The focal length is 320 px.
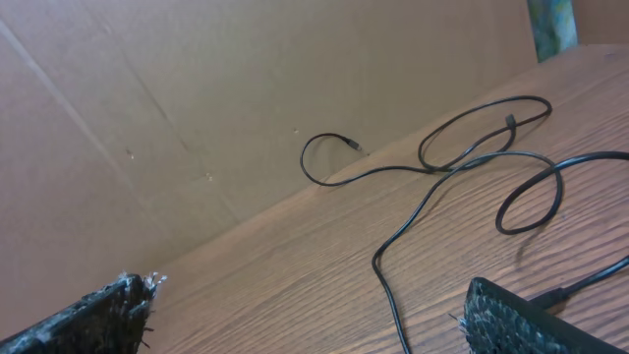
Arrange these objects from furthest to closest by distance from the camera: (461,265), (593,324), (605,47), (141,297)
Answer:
(605,47), (461,265), (593,324), (141,297)

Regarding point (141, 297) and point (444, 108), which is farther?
point (444, 108)

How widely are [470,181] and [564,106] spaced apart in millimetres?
191

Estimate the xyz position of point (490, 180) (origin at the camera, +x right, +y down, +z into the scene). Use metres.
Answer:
(0.221, 0.006, 0.392)

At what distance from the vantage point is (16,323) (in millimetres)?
703

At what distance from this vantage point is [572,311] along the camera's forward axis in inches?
9.08

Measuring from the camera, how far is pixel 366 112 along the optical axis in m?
0.609

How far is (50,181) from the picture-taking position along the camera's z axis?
23.64 inches

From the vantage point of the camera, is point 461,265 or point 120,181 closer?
point 461,265

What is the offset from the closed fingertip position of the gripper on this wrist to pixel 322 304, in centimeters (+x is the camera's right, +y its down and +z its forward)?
(1.3, 10.9, 26.2)

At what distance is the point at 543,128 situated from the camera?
0.427 m

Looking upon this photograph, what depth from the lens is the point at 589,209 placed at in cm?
29.2

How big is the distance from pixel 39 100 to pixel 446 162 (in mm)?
688

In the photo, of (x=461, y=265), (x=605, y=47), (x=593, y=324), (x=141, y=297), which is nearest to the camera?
(x=141, y=297)

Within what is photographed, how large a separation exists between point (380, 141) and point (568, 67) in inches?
13.13

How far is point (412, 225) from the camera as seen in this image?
394 mm

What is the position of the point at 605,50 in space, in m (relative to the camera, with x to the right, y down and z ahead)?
(0.485, -0.206, 0.523)

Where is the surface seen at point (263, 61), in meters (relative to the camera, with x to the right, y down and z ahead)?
(-0.084, -0.201, 0.560)

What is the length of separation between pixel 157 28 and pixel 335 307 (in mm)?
513

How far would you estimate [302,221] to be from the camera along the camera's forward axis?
0.538 m

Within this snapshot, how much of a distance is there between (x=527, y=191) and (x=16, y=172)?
824mm

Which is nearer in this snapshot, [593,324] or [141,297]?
[141,297]

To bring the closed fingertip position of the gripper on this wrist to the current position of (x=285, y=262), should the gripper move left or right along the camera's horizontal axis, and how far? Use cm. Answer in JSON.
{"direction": "left", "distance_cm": 3.8}

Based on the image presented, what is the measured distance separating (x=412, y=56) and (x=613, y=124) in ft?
1.022

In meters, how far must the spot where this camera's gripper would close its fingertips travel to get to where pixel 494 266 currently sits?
0.263

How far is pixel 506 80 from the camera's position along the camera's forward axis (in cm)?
61.0

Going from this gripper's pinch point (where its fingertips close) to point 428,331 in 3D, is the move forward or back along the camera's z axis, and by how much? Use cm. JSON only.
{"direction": "forward", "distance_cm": 17.6}
